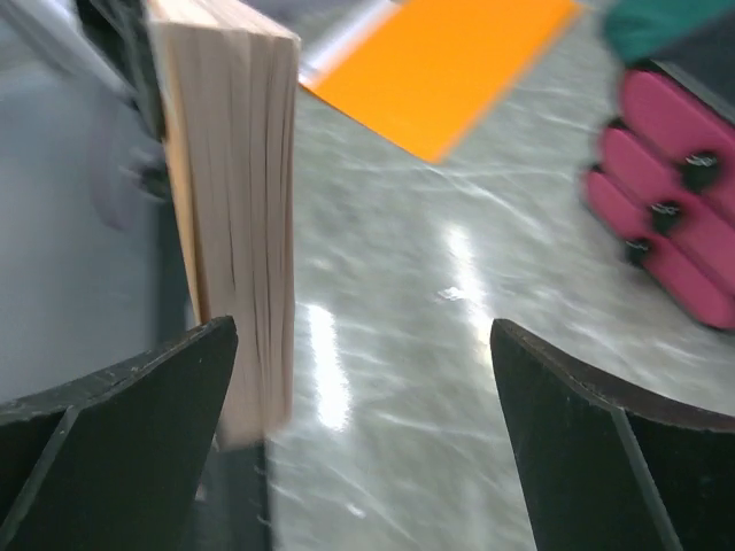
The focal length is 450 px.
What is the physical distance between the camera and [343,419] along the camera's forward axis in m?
0.421

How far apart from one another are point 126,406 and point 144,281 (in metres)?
0.488

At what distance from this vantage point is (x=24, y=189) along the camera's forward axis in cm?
62.4

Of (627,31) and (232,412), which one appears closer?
(232,412)

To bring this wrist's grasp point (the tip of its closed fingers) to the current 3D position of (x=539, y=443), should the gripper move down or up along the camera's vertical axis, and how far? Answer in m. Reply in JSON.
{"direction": "down", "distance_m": 0.021}

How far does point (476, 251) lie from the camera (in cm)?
47.1

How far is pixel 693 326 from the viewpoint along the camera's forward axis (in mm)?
403

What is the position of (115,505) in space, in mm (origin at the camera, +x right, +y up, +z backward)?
(-49, -43, -83)

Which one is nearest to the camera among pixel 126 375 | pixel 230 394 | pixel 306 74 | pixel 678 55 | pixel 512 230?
pixel 126 375

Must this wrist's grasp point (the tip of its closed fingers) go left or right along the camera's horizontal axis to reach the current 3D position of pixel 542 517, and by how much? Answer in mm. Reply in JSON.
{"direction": "right", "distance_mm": 44}

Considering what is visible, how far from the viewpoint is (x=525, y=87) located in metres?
0.554

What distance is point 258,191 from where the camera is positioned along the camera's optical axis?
14.4 centimetres

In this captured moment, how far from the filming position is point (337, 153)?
1.839 feet

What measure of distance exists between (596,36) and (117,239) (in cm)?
65.7

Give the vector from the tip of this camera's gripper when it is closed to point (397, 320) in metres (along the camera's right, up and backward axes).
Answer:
(0.027, -0.029, -0.305)

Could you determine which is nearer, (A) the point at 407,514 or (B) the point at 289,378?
(B) the point at 289,378

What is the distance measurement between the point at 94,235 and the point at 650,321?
2.078 ft

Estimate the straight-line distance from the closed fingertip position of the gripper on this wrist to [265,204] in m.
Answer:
0.052

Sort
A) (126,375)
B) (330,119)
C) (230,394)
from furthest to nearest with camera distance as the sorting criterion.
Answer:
1. (330,119)
2. (230,394)
3. (126,375)

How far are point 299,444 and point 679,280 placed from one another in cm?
37.0

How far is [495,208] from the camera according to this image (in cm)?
48.9

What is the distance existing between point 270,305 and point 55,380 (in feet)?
1.476

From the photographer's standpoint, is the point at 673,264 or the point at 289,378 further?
the point at 673,264

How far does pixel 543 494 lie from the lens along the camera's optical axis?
4.01 inches

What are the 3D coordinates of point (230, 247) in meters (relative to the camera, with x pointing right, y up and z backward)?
(-0.050, 0.009, -0.153)

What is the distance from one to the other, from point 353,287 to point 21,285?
0.421 metres

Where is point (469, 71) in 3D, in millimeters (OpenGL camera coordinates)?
(120, 260, -580)
